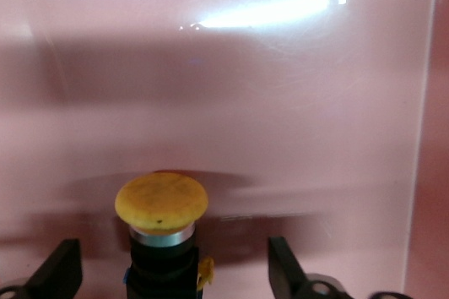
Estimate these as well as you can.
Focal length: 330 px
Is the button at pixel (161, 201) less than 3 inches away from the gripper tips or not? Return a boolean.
True
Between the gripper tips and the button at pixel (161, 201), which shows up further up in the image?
The button at pixel (161, 201) is further up in the image.
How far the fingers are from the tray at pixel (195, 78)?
8.6 centimetres from the fingertips.
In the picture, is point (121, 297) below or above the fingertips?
In the picture, point (121, 297) is below the fingertips.
